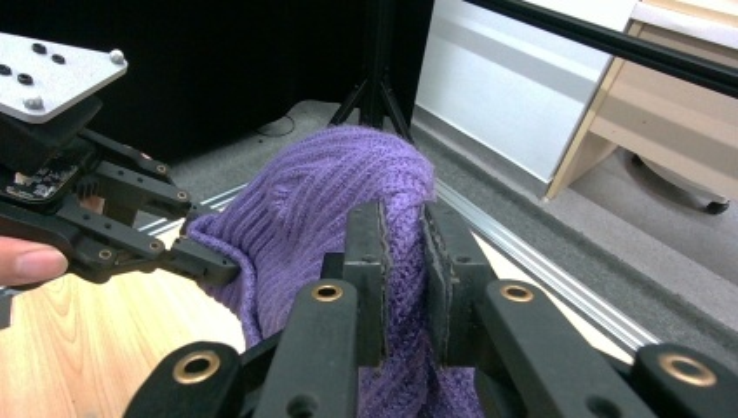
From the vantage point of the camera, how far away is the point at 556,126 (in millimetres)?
1328

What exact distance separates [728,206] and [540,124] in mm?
830

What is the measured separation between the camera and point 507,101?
4.726 ft

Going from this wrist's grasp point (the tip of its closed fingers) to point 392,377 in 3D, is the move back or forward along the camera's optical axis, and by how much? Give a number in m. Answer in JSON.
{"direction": "back", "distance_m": 0.022}

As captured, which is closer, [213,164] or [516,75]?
[516,75]

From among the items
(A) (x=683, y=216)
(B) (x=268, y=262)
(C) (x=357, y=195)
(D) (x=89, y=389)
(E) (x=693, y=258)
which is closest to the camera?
(C) (x=357, y=195)

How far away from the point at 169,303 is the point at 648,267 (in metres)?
1.438

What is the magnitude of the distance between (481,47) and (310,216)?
148.9cm

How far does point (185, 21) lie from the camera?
3.875 ft

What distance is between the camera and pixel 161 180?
0.753ft

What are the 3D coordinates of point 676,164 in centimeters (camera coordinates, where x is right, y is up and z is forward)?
(91.9, 13.1, 112.0)

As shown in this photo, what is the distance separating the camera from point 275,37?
143.6cm

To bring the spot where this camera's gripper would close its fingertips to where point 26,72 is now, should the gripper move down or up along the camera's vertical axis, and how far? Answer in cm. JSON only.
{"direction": "up", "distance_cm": 6.0}

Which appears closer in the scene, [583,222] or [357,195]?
[357,195]

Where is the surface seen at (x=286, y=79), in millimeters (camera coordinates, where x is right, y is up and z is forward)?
(-344, 543, 1586)

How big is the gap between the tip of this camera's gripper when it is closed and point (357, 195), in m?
0.021

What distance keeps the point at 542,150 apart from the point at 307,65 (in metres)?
1.014

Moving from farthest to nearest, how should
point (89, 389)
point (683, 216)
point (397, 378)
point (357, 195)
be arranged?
point (683, 216)
point (89, 389)
point (357, 195)
point (397, 378)

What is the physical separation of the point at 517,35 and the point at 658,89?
1.522 feet

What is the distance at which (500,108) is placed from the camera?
58.28 inches

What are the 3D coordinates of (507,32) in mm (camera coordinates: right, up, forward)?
(489, 620, 1323)

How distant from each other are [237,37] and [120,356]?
4.023 ft

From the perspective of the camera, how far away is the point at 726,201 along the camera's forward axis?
142.6 centimetres

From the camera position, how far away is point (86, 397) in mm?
361

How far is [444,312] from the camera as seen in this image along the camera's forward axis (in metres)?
0.078

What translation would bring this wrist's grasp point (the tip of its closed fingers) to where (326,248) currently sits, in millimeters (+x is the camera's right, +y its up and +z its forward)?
(-24, -8, 26)

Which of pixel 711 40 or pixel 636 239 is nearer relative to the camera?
pixel 711 40
